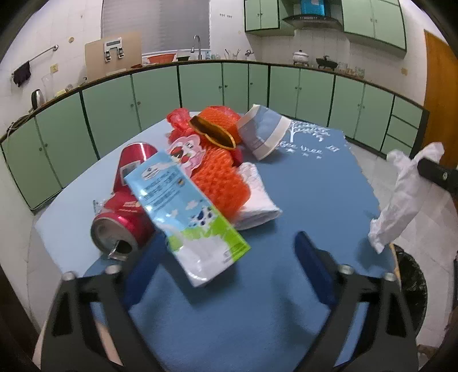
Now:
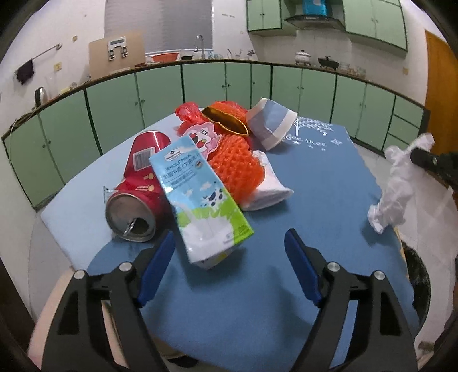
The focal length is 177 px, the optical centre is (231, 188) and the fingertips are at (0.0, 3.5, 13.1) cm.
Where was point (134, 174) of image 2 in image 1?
[122, 189]
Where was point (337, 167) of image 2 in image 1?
[333, 178]
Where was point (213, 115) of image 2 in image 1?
[200, 126]
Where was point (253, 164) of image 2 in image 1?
[236, 183]
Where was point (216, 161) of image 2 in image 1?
[198, 179]
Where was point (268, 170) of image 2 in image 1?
[257, 185]
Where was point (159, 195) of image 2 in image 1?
[143, 216]
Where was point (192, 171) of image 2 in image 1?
[174, 189]
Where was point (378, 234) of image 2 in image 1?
[375, 255]
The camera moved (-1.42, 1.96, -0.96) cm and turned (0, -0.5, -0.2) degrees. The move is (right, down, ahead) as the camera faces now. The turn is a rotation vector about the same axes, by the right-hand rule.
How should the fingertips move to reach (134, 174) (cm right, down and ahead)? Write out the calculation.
In image 1: (122, 189)
Lens distortion: too large to triangulate
Depth by eye ≈ 19.5 cm
Right of the camera ≈ -12.0 cm
Down from the camera ≈ -1.7 cm
Offset = (right, down, depth) - fingertips = (-12.0, -1.7, 19.5) - (0.0, 3.5, 13.1) = (-12.0, -5.2, 6.4) cm
If I closed now, would that point be between the fingertips? no
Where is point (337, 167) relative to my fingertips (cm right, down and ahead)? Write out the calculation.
In image 1: (333, 178)
Lens distortion: too large to triangulate
Depth by eye ≈ 26.5 cm
Right of the camera ≈ 18.6 cm
Down from the camera ≈ -3.6 cm
Offset = (right, down, depth) - fingertips = (18.6, -3.6, 26.5) - (0.0, 3.5, 13.1) = (18.6, -7.1, 13.4) cm
If I closed now, would that point be between the fingertips? no
